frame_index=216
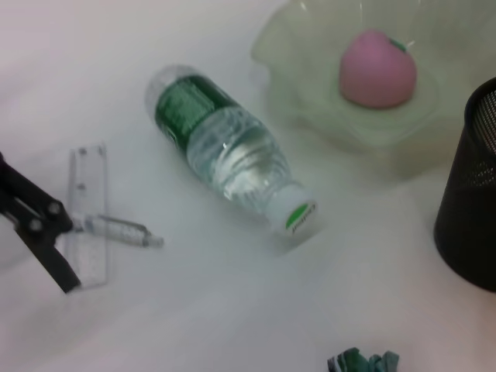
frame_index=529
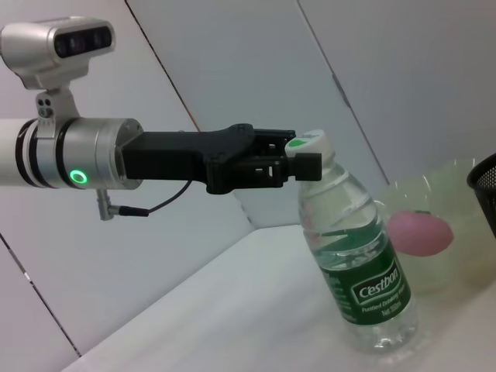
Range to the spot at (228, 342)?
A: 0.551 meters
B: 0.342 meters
A
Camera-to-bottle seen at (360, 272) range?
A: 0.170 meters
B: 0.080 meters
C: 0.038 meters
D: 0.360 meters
D
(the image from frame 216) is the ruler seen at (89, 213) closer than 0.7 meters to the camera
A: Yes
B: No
A
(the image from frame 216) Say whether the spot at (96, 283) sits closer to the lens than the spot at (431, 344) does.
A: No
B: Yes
A
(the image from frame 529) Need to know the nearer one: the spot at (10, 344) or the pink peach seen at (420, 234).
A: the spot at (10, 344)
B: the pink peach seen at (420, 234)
B
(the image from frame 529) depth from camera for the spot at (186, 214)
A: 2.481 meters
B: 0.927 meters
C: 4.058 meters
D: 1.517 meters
B
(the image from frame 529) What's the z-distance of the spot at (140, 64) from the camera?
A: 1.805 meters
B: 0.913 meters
B
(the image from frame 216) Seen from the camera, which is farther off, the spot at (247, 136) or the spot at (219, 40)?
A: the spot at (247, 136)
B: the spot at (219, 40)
B
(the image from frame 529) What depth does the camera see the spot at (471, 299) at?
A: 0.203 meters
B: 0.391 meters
B
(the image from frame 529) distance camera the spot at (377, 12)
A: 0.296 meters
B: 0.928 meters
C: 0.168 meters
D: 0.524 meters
D
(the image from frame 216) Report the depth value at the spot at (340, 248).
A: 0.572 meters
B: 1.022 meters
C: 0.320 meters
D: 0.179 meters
C
